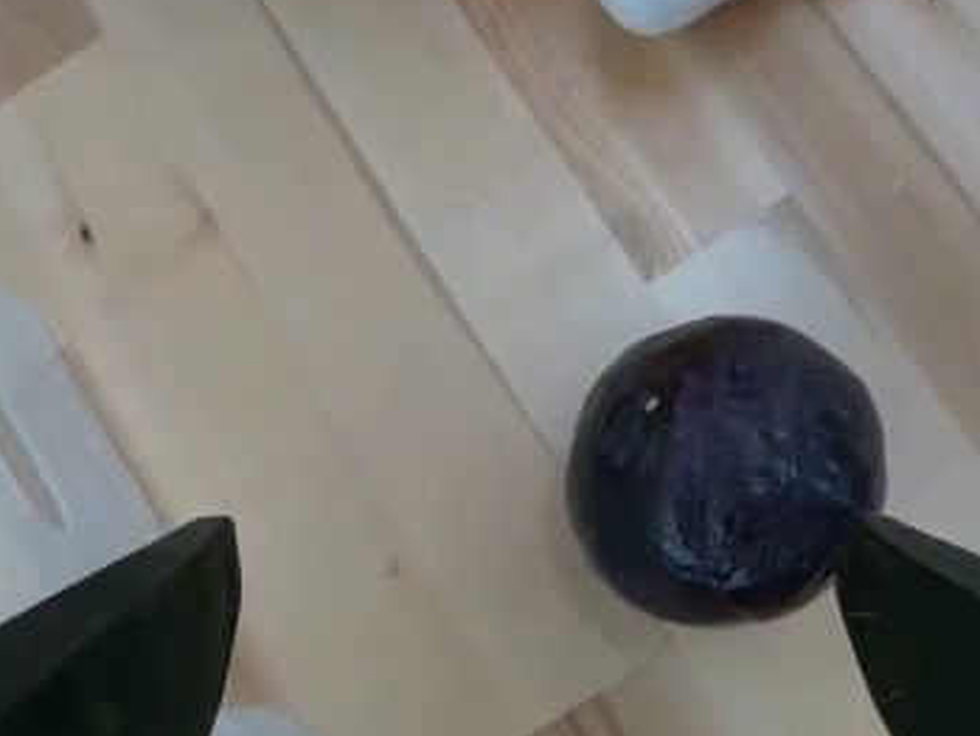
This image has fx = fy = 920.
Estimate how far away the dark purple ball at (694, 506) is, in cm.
18.8
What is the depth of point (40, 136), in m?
0.261
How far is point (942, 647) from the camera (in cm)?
8.7
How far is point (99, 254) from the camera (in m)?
0.255
